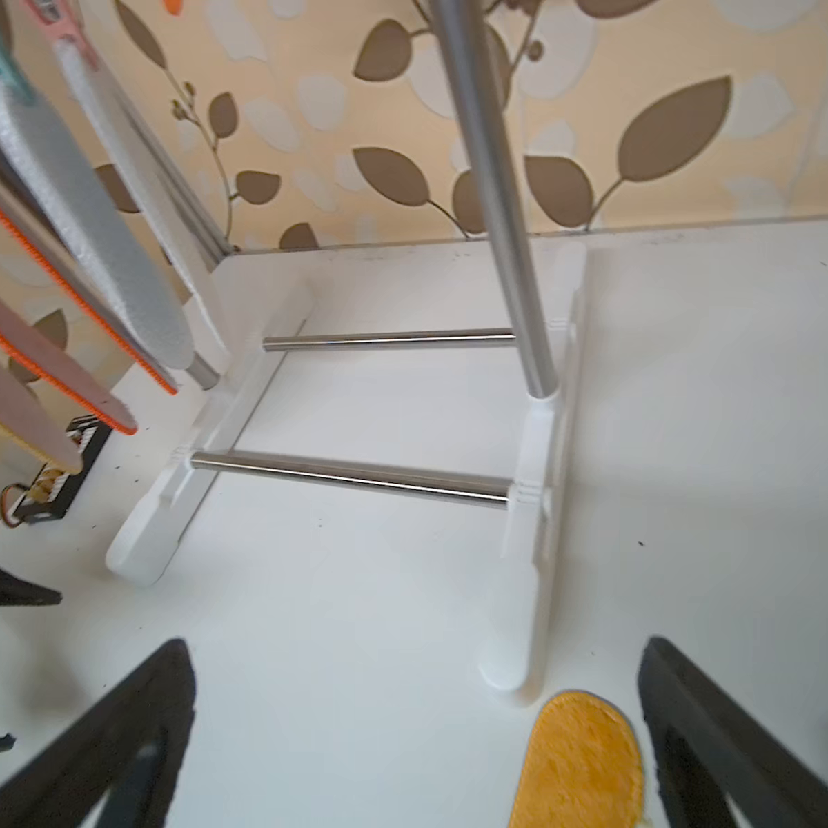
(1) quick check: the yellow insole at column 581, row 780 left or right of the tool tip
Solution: right
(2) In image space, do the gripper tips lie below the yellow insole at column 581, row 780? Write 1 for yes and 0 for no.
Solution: 0
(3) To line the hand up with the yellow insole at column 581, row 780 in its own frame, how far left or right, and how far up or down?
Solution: 3.6 inches to the right, then 7.8 inches down
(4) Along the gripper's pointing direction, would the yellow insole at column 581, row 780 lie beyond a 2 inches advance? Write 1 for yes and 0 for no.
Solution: 1
